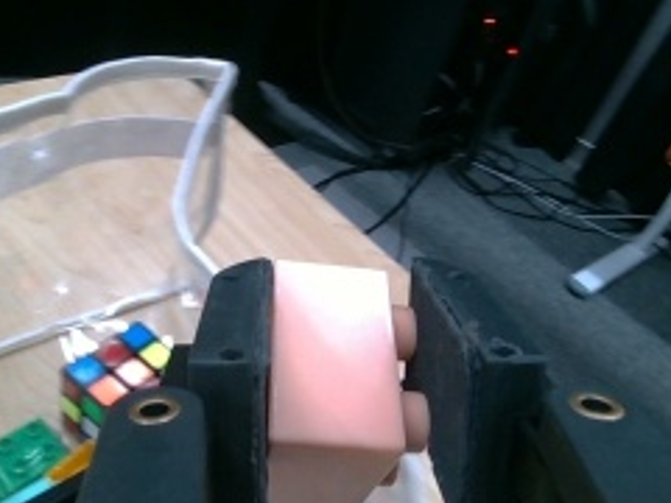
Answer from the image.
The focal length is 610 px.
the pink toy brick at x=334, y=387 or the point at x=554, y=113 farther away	point at x=554, y=113
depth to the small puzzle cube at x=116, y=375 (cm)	32.5
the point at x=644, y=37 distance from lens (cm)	195.0
